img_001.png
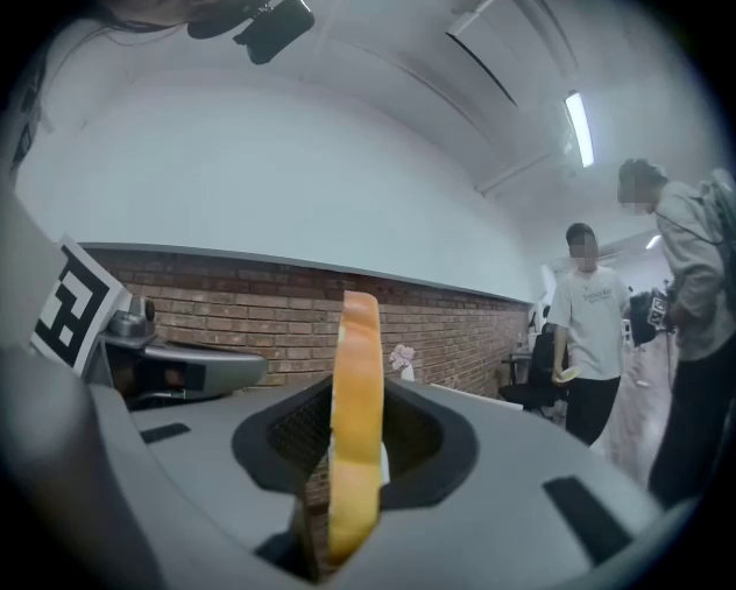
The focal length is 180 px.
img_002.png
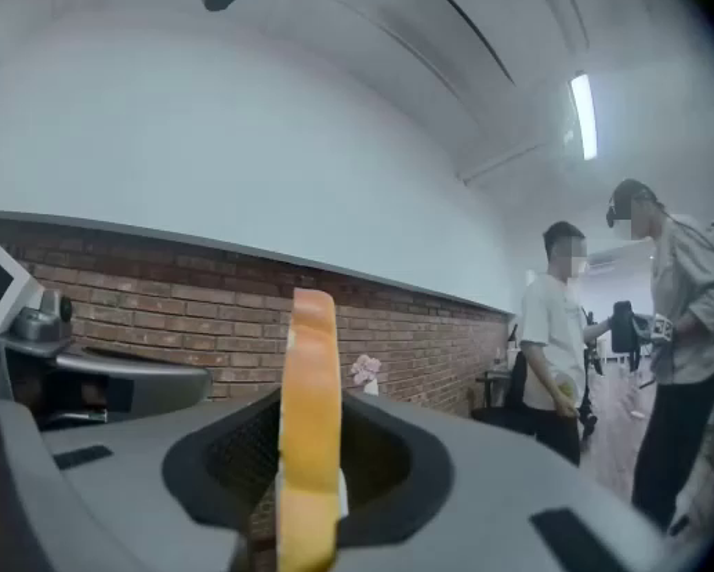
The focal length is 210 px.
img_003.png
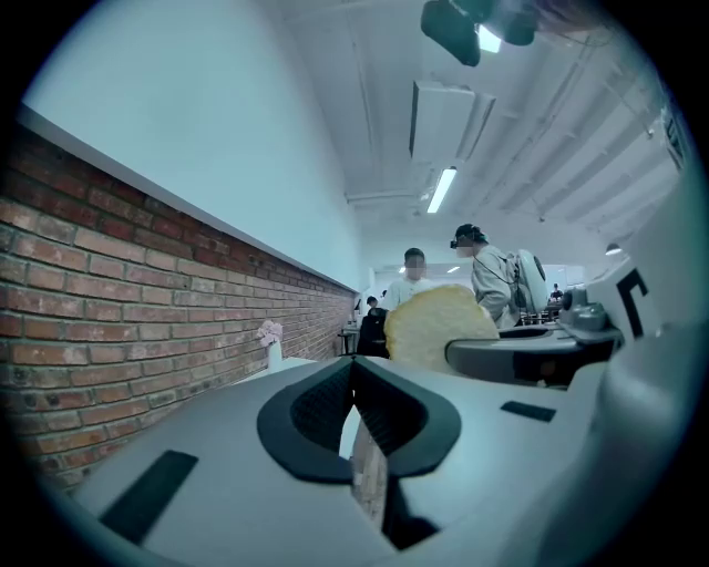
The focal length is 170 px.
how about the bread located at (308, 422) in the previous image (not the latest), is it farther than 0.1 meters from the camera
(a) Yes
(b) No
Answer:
b
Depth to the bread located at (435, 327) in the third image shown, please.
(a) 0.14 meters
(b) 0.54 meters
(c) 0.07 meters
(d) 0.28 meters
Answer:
a
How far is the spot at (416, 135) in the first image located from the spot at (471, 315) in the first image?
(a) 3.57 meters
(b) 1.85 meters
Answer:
b
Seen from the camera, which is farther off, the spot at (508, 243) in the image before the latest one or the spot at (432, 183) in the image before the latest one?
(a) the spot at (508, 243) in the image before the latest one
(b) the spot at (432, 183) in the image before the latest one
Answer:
a
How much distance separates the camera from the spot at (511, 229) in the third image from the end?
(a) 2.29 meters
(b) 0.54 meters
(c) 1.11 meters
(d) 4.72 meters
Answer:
a
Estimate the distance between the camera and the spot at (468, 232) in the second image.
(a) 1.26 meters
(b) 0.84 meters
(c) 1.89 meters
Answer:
c
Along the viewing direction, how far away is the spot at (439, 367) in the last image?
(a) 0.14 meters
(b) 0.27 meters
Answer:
a
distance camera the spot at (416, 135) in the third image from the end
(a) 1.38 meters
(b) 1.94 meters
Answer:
a
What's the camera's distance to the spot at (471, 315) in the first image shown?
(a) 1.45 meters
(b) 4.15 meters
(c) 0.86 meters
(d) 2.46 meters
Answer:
a
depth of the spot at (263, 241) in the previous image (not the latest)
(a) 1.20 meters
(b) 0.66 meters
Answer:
b
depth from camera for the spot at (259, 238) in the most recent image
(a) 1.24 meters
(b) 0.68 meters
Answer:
b
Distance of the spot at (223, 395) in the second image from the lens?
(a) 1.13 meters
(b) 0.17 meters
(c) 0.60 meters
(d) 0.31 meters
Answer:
c
